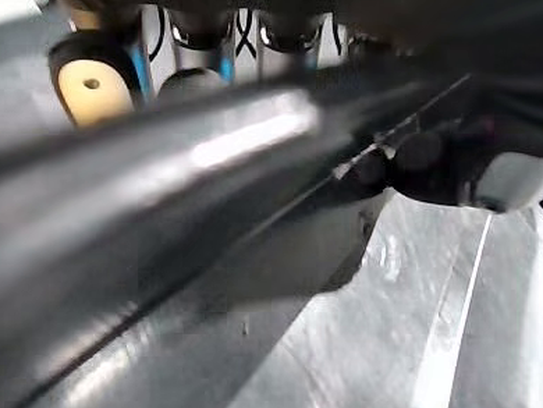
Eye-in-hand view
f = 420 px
Say the depth of the surface at (469, 82).
a. 6.8 cm b. 3.5 cm
a. 6.8 cm
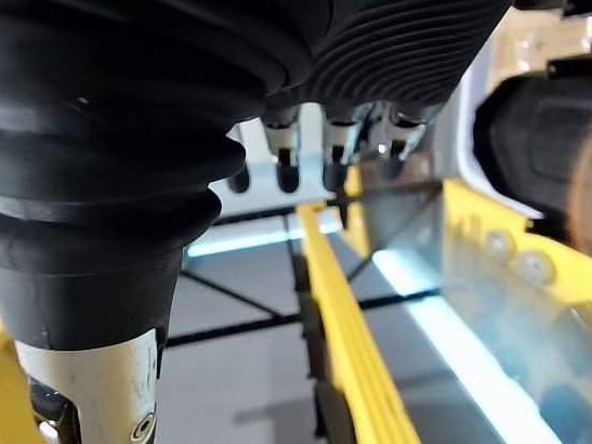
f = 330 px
Say the depth of the surface at (207, 113).
a. 3.4 cm b. 10.9 cm c. 6.1 cm
c. 6.1 cm
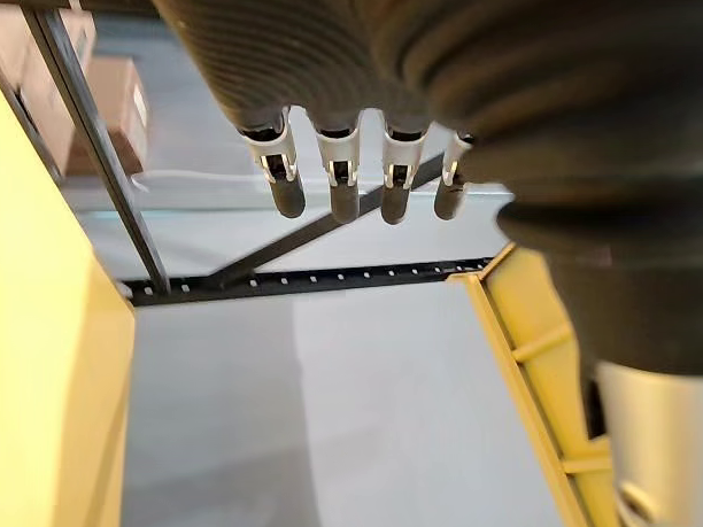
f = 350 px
Say the depth of the surface at (404, 171).
a. 33.4 cm b. 14.7 cm c. 22.2 cm
b. 14.7 cm
